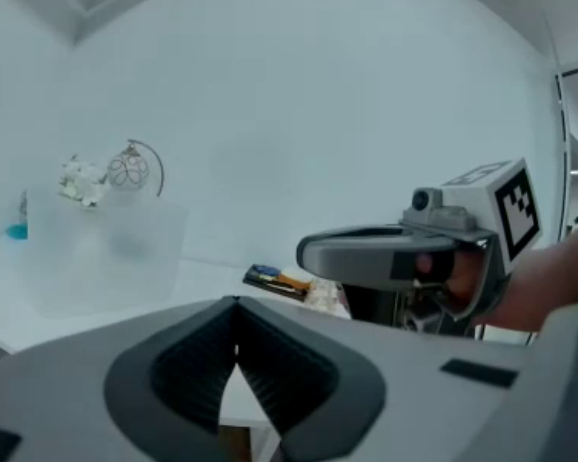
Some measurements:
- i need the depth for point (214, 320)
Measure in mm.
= 88
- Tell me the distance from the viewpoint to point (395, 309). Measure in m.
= 0.215
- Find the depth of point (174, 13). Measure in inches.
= 23.3
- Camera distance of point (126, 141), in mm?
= 671
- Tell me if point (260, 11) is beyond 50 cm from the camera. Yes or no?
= Yes.
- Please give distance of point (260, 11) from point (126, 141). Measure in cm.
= 76.2
